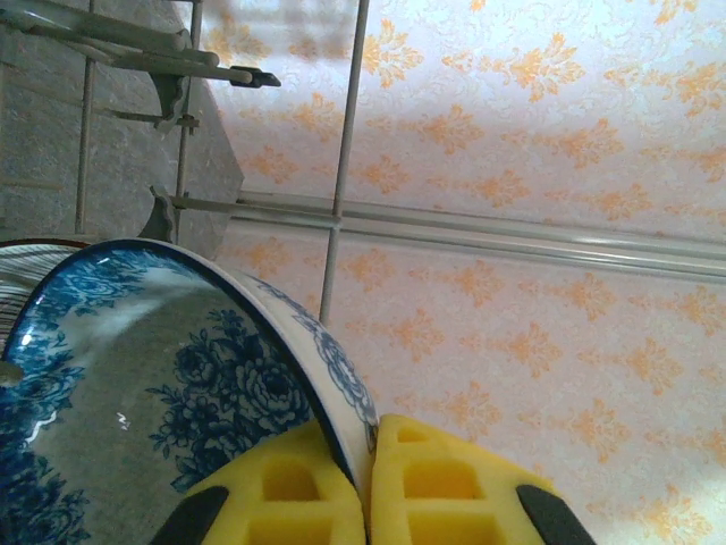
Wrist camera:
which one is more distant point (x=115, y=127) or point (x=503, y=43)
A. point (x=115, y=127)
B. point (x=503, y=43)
B.
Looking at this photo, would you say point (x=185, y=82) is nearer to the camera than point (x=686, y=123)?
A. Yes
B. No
A.
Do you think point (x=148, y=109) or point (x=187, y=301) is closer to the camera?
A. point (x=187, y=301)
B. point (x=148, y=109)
A.
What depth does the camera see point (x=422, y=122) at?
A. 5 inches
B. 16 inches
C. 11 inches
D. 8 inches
B.
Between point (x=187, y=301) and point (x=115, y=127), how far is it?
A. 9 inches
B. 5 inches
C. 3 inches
A.
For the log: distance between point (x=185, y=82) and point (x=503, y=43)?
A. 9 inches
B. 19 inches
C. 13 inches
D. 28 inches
A.
